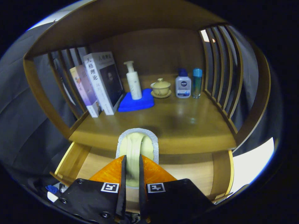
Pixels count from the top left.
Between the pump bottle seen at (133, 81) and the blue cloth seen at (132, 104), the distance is 3.9 inches.
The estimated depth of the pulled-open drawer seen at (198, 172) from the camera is 9.4 inches.
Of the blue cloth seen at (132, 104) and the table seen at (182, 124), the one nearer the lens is the table.
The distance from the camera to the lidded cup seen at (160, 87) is 15.1 inches.
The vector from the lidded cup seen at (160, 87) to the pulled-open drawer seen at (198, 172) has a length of 14.6 inches.
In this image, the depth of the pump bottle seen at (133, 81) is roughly 14.5 inches.
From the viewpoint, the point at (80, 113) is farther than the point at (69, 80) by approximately 2.9 inches.
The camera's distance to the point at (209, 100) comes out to 14.9 inches.
